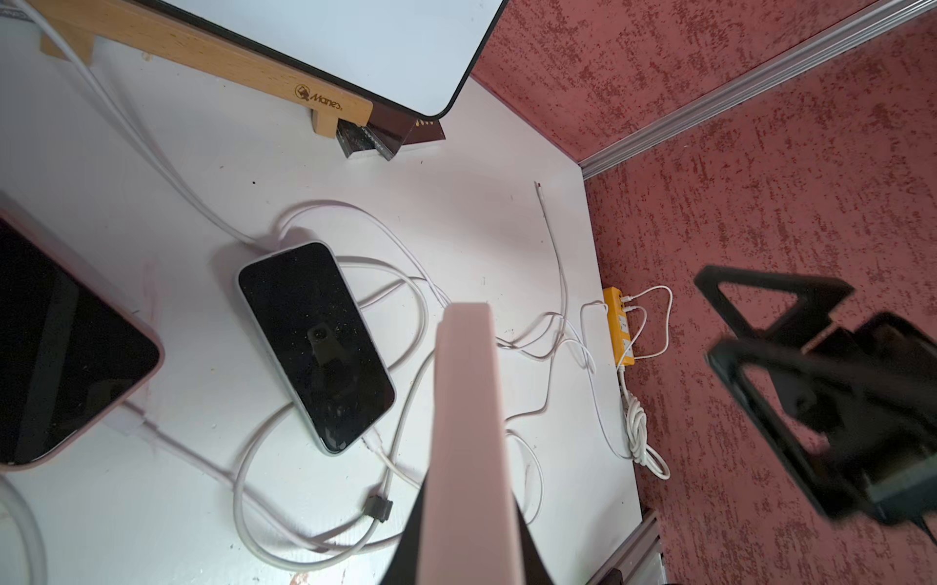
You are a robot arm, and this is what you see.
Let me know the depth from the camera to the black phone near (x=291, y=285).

About 0.248 m.

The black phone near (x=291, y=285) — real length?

About 0.149 m.

